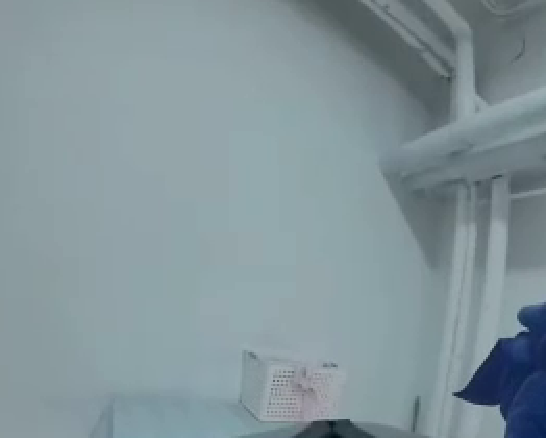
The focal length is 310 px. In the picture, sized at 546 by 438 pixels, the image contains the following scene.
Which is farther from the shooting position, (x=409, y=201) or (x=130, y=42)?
(x=409, y=201)

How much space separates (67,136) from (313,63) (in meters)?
1.164

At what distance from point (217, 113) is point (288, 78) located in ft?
1.380

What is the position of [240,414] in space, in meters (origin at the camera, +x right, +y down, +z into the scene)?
(-0.130, 0.657, 0.954)

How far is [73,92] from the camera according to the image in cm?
109.3

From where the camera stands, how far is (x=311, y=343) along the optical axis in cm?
128.1

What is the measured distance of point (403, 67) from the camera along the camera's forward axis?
73.96 inches

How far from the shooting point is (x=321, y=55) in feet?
5.252

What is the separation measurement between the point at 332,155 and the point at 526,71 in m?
1.174

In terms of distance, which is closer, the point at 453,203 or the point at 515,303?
the point at 515,303

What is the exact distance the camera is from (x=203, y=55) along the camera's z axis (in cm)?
132.9

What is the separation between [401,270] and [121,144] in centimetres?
141.7

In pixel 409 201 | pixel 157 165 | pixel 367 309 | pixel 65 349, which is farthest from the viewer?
pixel 409 201

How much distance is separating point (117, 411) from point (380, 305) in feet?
4.009

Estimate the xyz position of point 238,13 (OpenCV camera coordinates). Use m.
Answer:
(-0.190, -0.994, 1.439)

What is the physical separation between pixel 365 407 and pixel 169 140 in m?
1.491

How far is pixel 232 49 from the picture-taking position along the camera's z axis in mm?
1389

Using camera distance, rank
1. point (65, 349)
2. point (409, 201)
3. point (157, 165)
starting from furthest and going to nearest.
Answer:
point (409, 201)
point (157, 165)
point (65, 349)

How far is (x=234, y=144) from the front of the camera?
131.3cm

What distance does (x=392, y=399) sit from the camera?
140.3 centimetres

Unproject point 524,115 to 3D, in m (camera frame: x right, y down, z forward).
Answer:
(0.906, -0.422, 0.936)

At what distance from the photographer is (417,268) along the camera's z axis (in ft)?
5.331
